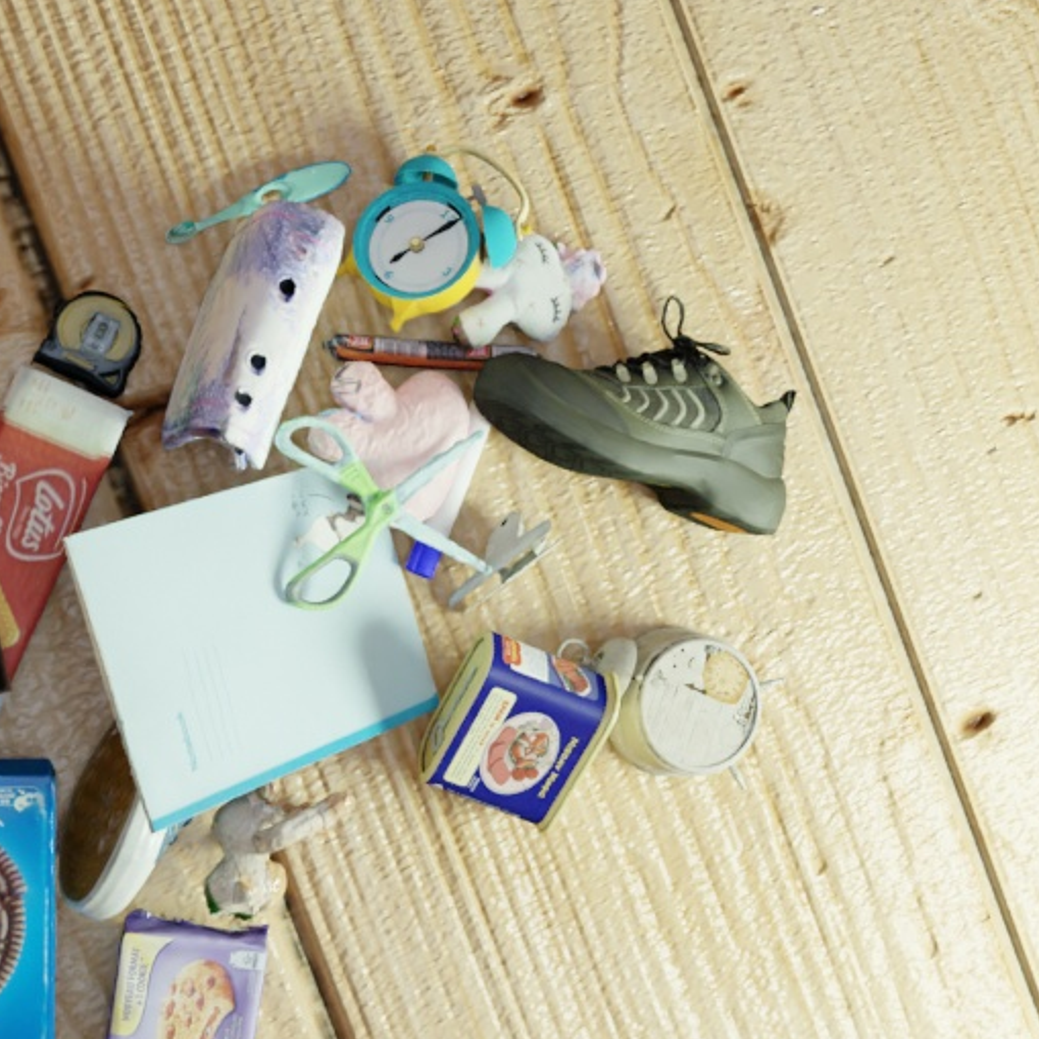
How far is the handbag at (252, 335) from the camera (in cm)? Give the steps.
Edges: (329, 211), (236, 467)
Physical size across the line of sight ≈ 17.0 cm
Size in pixels = √((329 − 236)² + (467 − 211)²) = 272 px
Focal length ≈ 1870 px
Distance = focal length × physical size / size in pixels = 1870 × 17.0 / 272 = 116.9 cm
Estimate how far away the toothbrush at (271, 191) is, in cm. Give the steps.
Edges: (166, 233), (350, 173)
Physical size across the line of sight ≈ 12.7 cm
Size in pixels = √((350 − 166)² + (233 − 173)²) = 194 px
Distance = focal length × physical size / size in pixels = 1870 × 12.7 / 194 = 122.4 cm
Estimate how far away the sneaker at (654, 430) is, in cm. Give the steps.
Edges: (475, 381), (785, 507)
Physical size across the line of sight ≈ 22.3 cm
Size in pixels = √((785 − 475)² + (507 − 381)²) = 335 px
Distance = focal length × physical size / size in pixels = 1870 × 22.3 / 335 = 124.5 cm
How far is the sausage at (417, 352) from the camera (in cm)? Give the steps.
Edges: (328, 338), (535, 353)
Physical size across the line of sight ≈ 13.9 cm
Size in pixels = √((535 − 328)² + (353 − 338)²) = 208 px
Distance = focal length × physical size / size in pixels = 1870 × 13.9 / 208 = 125.0 cm
